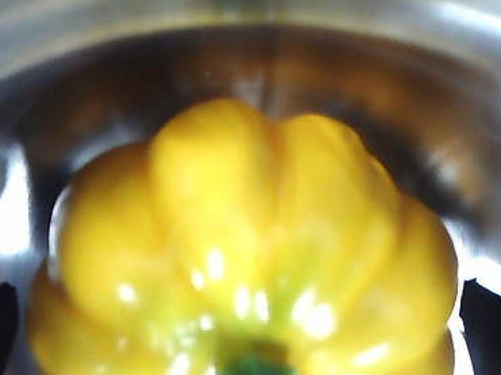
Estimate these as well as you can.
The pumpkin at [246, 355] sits 27 millimeters from the gripper's fingertips.
